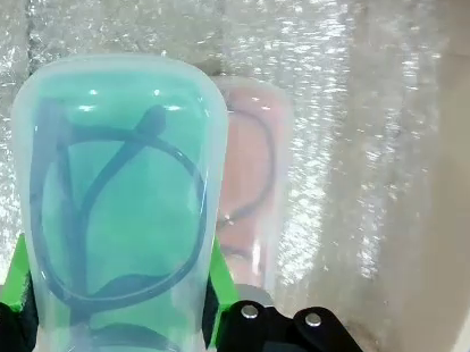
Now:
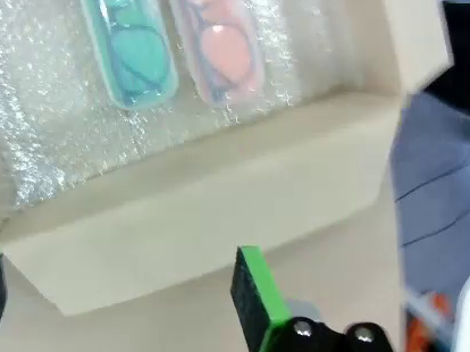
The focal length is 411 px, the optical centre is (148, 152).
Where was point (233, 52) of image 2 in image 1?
hidden
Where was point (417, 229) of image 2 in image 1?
hidden
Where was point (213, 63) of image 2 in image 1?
hidden
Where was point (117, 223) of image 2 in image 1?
out of view
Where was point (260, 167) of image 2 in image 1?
out of view
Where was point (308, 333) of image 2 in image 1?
on the gripper
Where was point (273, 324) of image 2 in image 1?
on the gripper
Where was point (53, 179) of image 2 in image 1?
out of view
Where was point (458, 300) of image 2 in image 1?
out of view
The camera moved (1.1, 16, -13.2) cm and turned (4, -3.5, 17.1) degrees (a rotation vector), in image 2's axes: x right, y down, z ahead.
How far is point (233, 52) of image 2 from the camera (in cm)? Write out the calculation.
Same point in image 1: hidden, so can't triangulate
Depth: about 34.3 cm
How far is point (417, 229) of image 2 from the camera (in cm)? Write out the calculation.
Same point in image 1: hidden, so can't triangulate
Depth: about 151.6 cm
